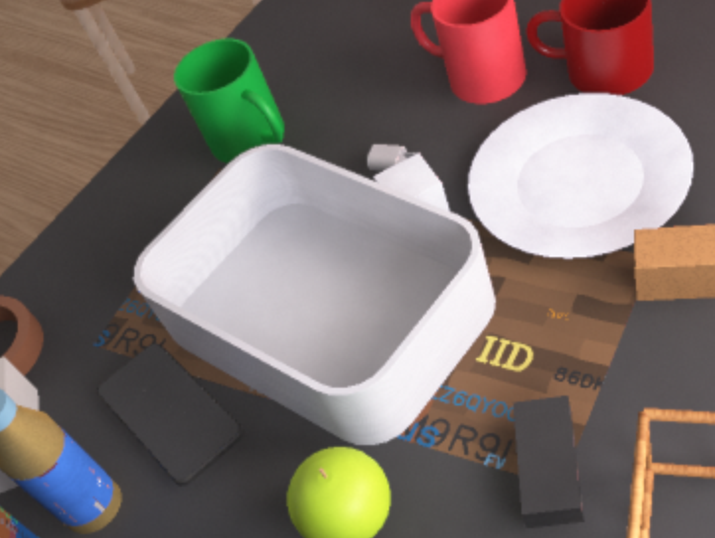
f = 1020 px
Measured from the camera, the bin seen at [320, 289] is 906 mm away.
When the spot at pixel [139, 283] and the spot at pixel [0, 244] are compared by camera distance, the farther is the spot at pixel [0, 244].
Measured in 3D, the distance from the bin seen at [320, 289] to the mug seen at [475, 48] is 270 mm.
The range from the camera to the mug seen at [475, 48] is 956 mm.
